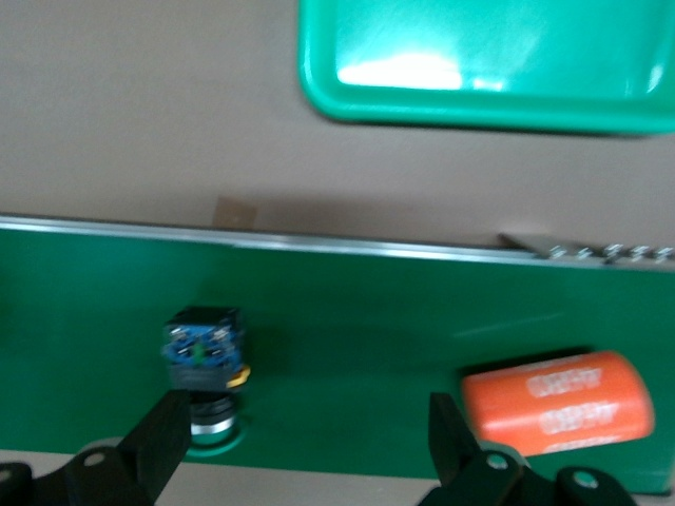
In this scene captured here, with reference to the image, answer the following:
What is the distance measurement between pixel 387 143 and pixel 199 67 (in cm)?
13.3

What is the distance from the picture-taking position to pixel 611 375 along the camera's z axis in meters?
0.220

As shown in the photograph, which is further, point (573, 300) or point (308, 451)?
point (308, 451)

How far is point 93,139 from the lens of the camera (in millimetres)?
279

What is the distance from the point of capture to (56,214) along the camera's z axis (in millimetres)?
293

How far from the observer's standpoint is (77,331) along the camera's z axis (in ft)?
0.782

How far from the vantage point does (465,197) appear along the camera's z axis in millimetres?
283

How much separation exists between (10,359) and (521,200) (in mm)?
343

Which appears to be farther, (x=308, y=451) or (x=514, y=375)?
(x=308, y=451)

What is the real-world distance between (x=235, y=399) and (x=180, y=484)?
175mm

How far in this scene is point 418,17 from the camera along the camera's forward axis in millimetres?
256

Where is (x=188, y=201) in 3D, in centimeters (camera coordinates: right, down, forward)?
(-10.8, -3.7, 28.9)

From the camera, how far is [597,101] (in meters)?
0.265

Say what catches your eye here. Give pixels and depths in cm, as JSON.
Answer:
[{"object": "green tray", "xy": [485, 62], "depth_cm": 26.2}, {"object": "dark green belt", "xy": [370, 306], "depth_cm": 23.0}, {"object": "orange cylinder", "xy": [555, 406], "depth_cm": 21.7}]

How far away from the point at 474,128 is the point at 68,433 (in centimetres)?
32.9

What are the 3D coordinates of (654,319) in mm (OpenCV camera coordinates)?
(181, 38, 233)

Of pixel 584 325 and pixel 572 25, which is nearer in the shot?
pixel 584 325

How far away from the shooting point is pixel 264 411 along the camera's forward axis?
0.813ft
